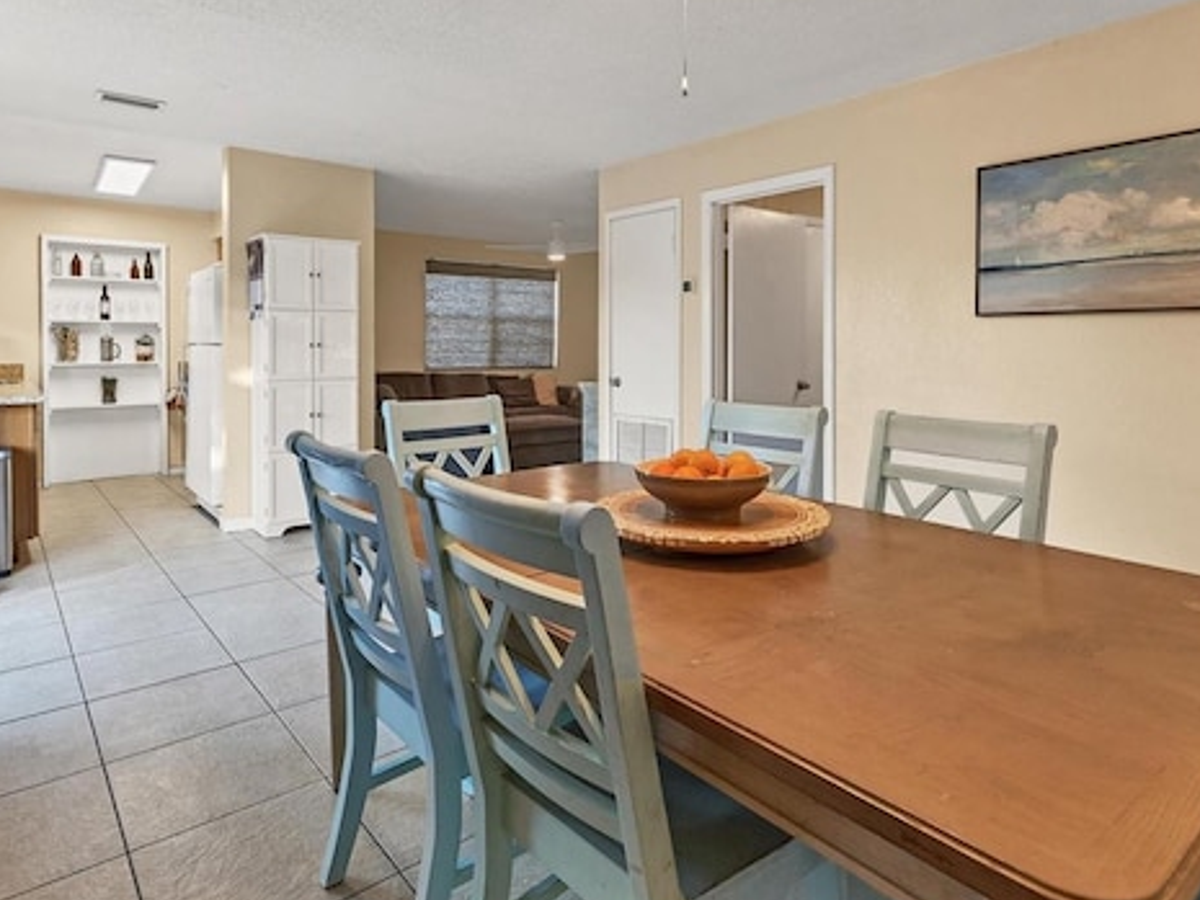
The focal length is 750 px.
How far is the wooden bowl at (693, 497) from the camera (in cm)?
151.7
